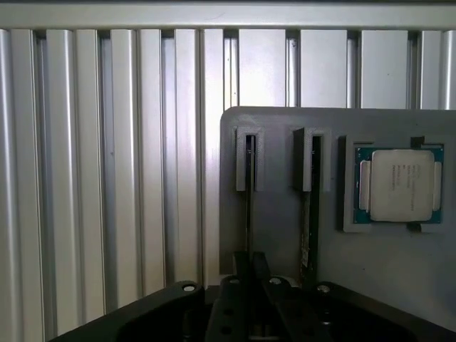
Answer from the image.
Prompt: How wide is the square silver processor chip at 399,185, so I know how far to open the claw, in cm?
Response: 3.9 centimeters.

Prompt: For this image, determine the depth of the grey holder at 278,236. Answer in cm.
Response: 17.4 centimeters.

